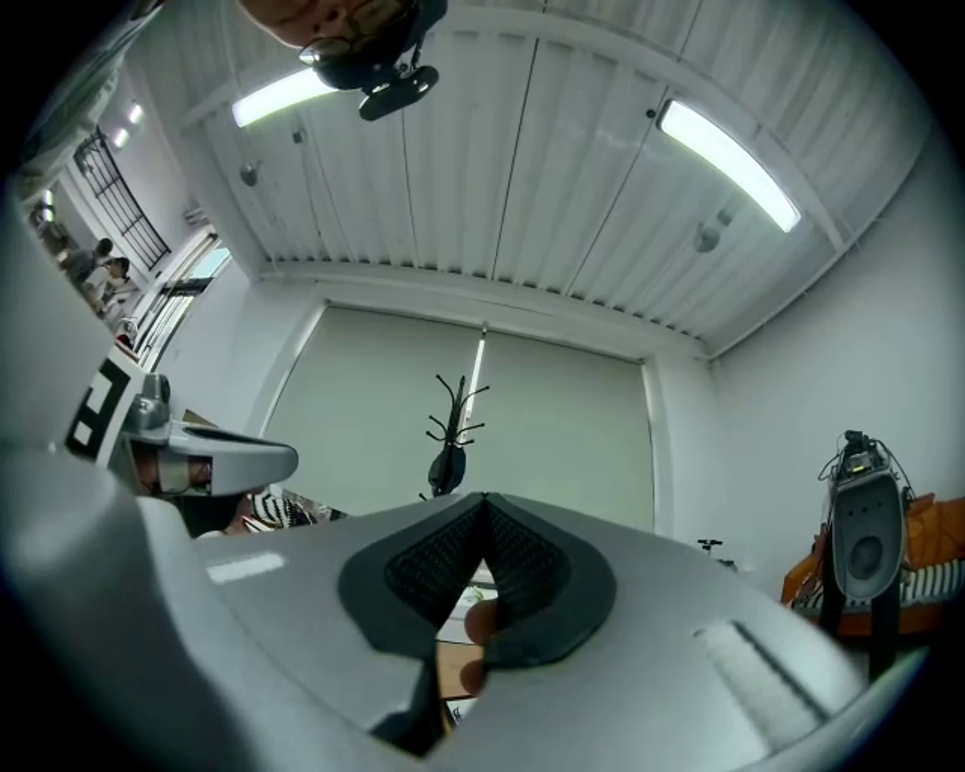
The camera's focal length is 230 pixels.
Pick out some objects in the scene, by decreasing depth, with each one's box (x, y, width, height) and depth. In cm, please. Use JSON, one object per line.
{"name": "grey roller blind", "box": [460, 333, 193, 198], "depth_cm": 179.0}
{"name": "grey roller blind", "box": [265, 308, 214, 206], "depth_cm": 168.4}
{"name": "black coat rack", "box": [425, 374, 64, 124], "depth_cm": 107.8}

